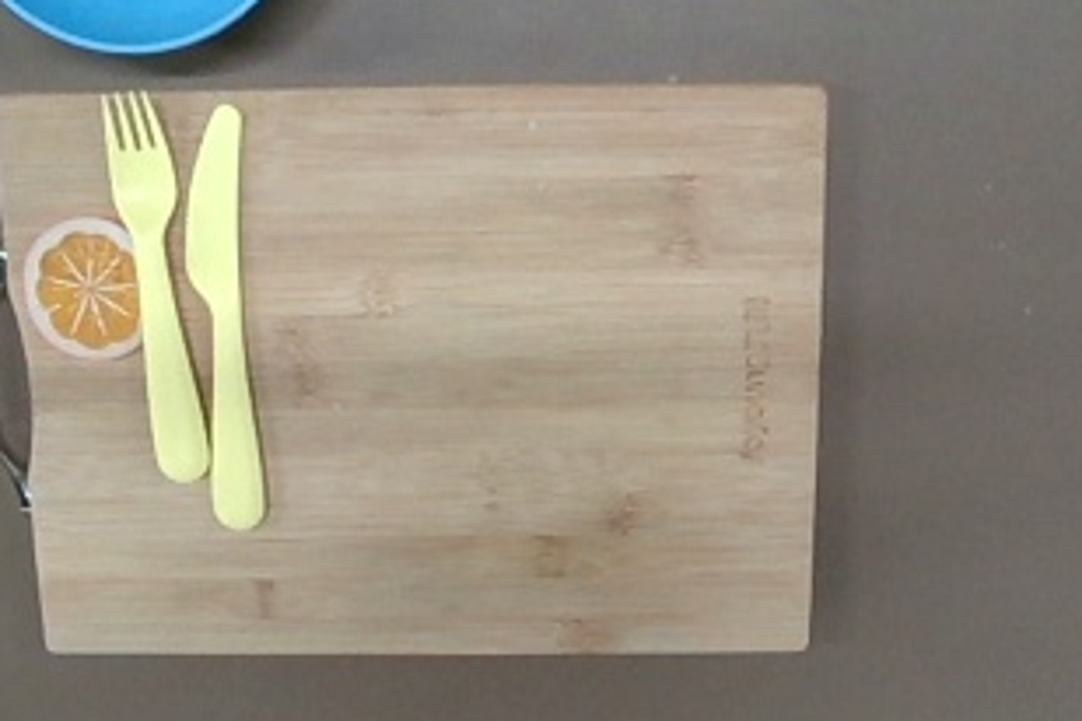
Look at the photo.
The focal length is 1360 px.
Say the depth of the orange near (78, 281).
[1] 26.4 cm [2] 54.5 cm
[2]
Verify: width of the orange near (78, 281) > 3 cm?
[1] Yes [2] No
[1]
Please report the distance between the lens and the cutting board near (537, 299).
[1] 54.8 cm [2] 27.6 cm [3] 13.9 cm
[1]
